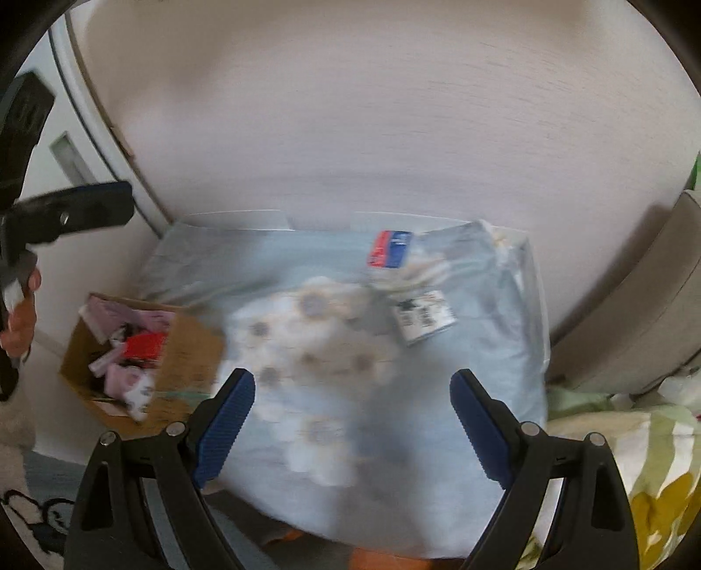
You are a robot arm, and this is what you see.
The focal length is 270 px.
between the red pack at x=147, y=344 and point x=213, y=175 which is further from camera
Point x=213, y=175
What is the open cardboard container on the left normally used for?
Storing or carrying items
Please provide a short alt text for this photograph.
A gripper is held above a table with a flowered cloth, beside an open box of assorted items.
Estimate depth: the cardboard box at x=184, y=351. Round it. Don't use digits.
Twenty-five centimetres
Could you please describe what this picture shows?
The picture shows a pale blue flowered cloth on a table with a couple of small packages on it, an open cardboard box of mixed items to the left, a person's hand holding a black device, and two gripper fingers with blue pads in the foreground.
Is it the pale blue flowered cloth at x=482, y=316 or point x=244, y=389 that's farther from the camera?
The pale blue flowered cloth at x=482, y=316
